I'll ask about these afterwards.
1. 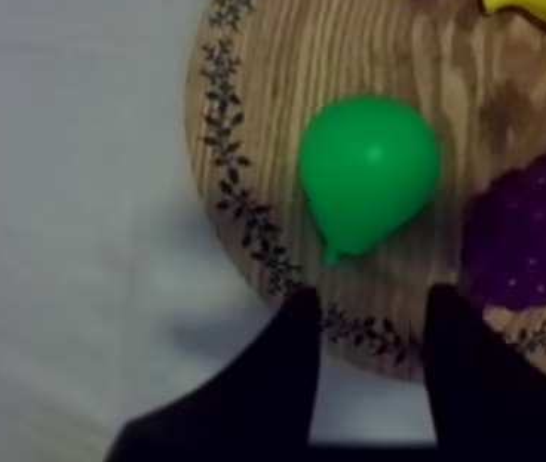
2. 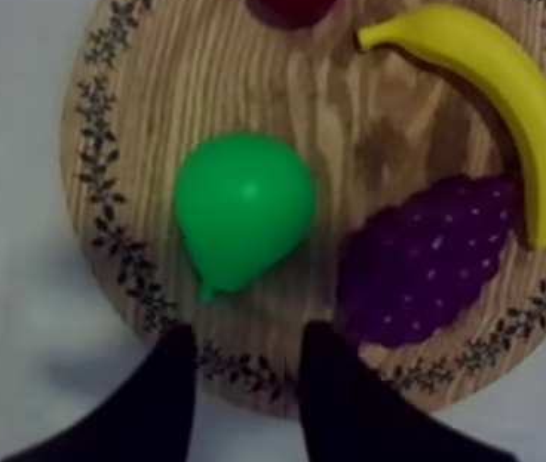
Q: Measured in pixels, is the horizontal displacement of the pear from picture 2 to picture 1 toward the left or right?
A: Right
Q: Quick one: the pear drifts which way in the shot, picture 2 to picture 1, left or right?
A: Right
